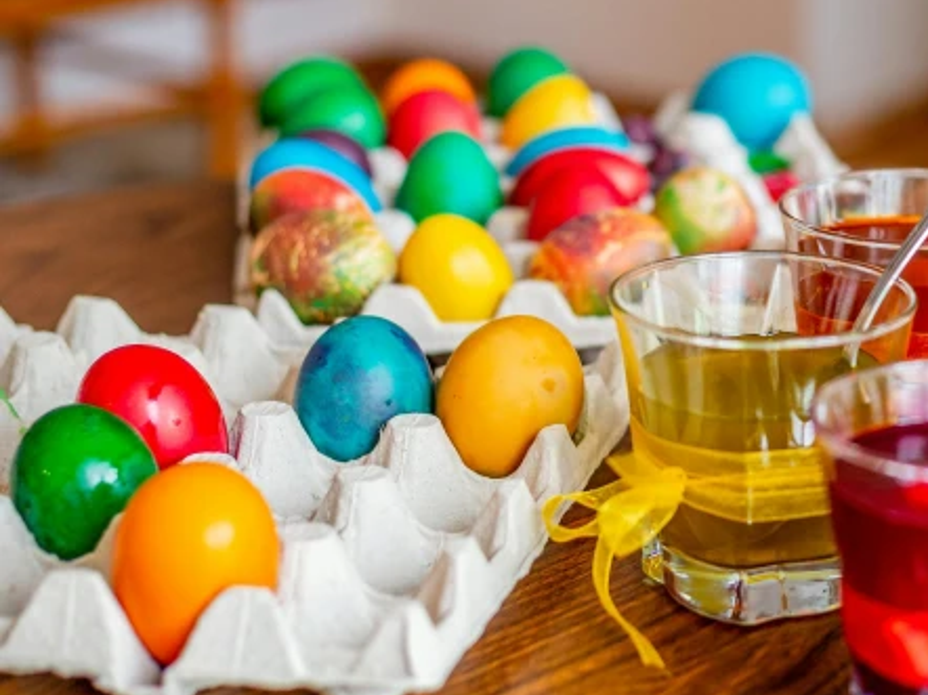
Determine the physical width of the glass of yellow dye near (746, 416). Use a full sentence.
The glass of yellow dye near (746, 416) has a width of 2.8 inches.
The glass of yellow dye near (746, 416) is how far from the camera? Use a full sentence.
The glass of yellow dye near (746, 416) has a depth from the camera of 28.6 inches.
